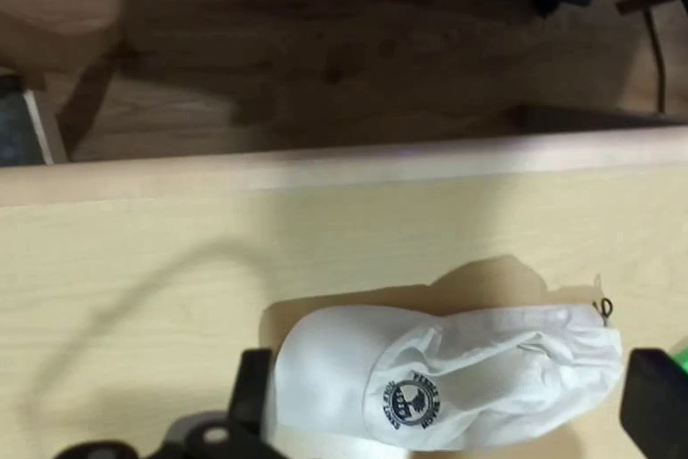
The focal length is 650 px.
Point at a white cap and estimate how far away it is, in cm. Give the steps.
Pixel: (408, 379)
Opposite edges: (448, 316), (448, 448)
Size in pixels = 448 - 316 = 132 px
Physical size ~ 11.0 cm
Depth = focal length * physical size / size in pixels = 650 * 11.0 / 132 = 54.2 cm
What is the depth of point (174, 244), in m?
0.516
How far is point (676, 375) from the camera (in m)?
0.142
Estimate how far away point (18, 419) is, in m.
0.559
